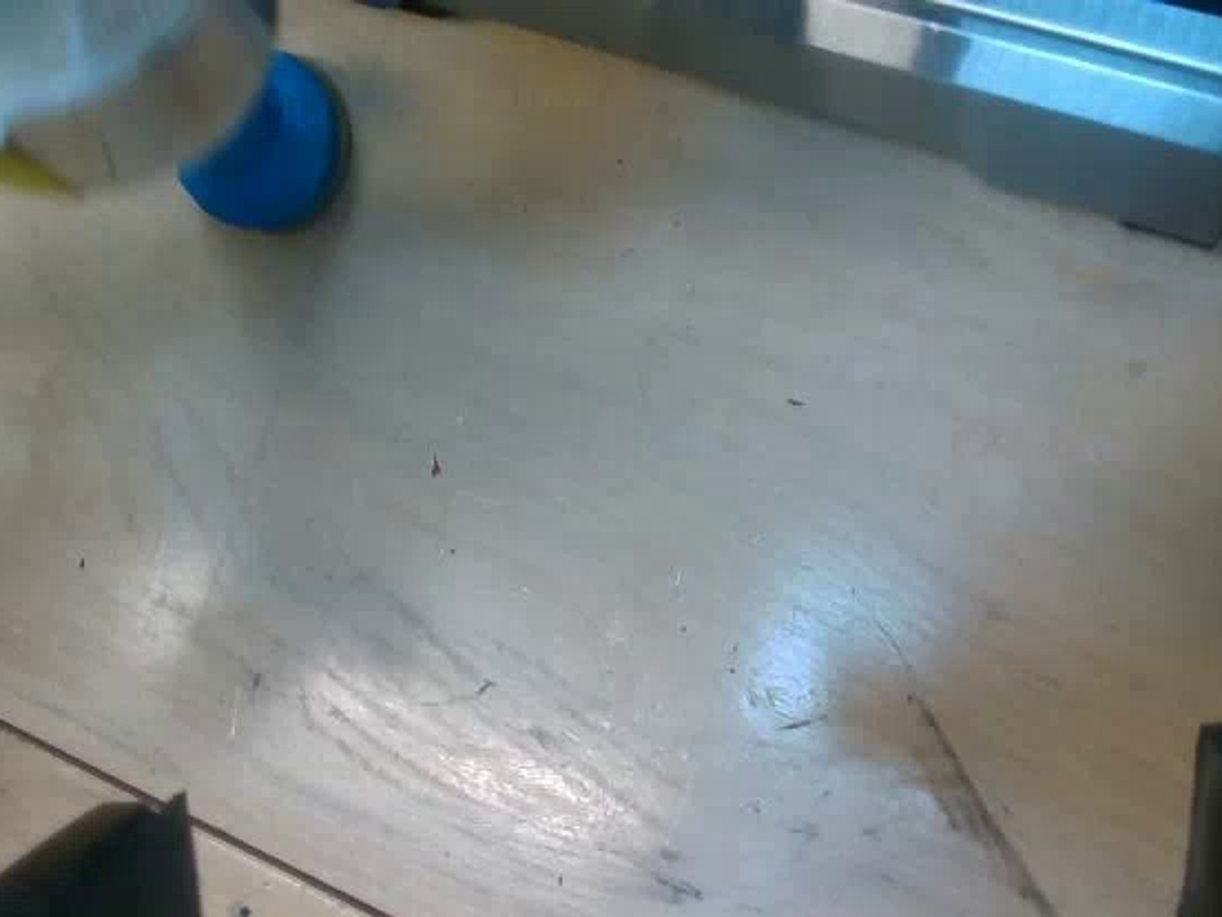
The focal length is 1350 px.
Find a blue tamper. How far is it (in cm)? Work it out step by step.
Position in the image: (268, 142)
Opposite edges: (227, 224), (336, 87)
Size in the image = sqrt((336 - 227)^2 + (224 - 87)^2) = 175 px
True size: about 5.0 cm
Depth = focal length * true size / size in the image = 1350 * 5.0 / 175 = 38.6 cm
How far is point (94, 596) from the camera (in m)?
0.408
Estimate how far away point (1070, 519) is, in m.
0.339
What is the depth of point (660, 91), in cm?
36.8
